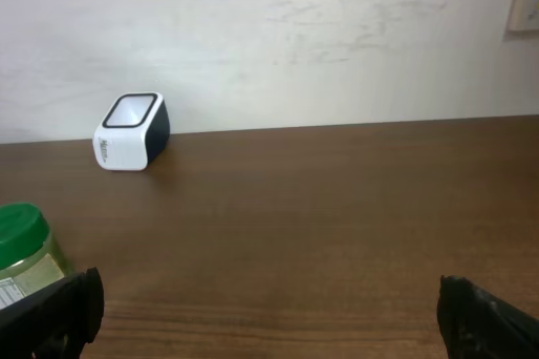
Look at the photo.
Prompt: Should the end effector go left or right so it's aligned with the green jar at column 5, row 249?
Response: Left.

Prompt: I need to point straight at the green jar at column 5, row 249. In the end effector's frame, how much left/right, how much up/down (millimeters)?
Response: Left 204 mm / down 98 mm.

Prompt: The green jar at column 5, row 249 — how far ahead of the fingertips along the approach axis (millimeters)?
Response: ~143 mm.

